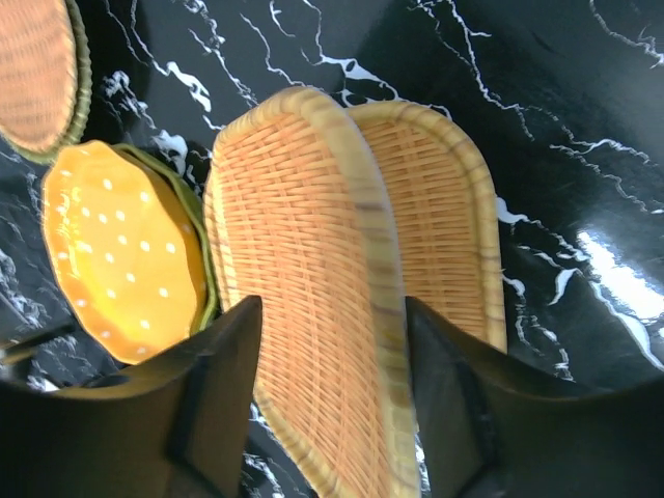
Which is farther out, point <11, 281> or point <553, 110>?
Point <11, 281>

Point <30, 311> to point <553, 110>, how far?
23.7 in

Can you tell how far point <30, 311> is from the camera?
20.1 in

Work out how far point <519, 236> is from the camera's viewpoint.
8.8 in

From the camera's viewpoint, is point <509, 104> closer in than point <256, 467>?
Yes

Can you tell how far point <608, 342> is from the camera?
8.4 in

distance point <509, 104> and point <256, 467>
14.2 in

